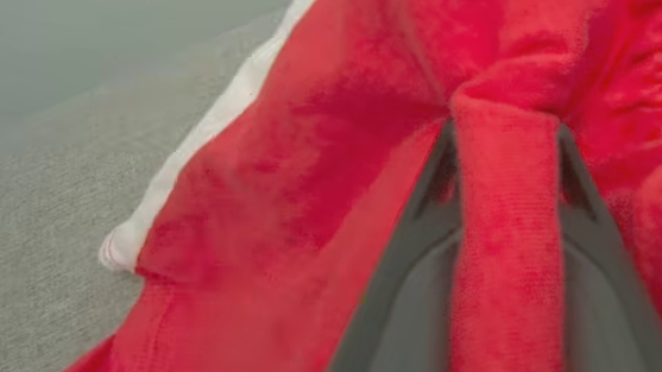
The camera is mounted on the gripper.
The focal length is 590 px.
Tell me how much more distant the surface at x=113, y=69 is than the surface at x=157, y=73. In cm, please. Leave out the unit. Answer: 28
What's the z-distance of the surface at x=107, y=132 from the camera? In cm, please. Leave out the unit. Answer: 34
Give me the range from the camera to the surface at x=27, y=281. In cm, please. Leave out the unit. Answer: 30
Do you think the surface at x=4, y=136 or the surface at x=102, y=323 is closer to the camera? Answer: surface at x=102, y=323
How far is the surface at x=70, y=254 from me, looking through this camera? In cm, please. Leave out the unit. Answer: 30
need distance the surface at x=113, y=69 to the surface at x=4, y=136
In cm, please. Leave out the unit. Answer: 29
The surface at x=107, y=132 and the surface at x=102, y=323: distance? In cm, please. Leave out the unit. Answer: 11
What's the distance between the surface at x=157, y=73 and the surface at x=27, y=281? In cm, please. Leave out the unit. Answer: 13
